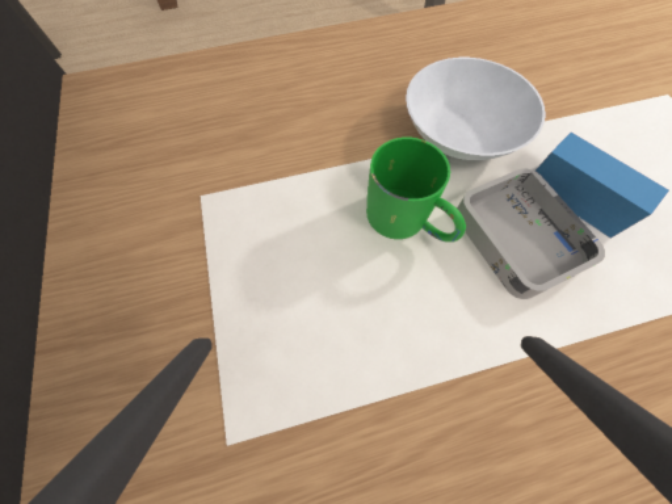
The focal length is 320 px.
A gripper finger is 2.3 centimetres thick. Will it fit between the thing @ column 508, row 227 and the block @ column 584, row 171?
no
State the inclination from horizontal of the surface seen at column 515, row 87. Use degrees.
62
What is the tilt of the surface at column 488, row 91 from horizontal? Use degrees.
48
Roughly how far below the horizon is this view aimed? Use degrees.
66
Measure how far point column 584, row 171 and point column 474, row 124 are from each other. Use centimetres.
15.1
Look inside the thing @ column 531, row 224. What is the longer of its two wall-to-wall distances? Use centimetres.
11.7
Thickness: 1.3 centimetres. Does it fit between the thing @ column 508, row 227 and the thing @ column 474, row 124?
yes
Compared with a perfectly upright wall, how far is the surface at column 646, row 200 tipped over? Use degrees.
90
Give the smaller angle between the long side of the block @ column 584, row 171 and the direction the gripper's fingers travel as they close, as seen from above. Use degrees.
47
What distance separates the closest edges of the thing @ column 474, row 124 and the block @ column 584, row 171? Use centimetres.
2.3
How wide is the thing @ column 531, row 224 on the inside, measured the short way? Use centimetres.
9.0
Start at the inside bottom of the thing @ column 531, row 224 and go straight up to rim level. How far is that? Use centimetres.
2.3
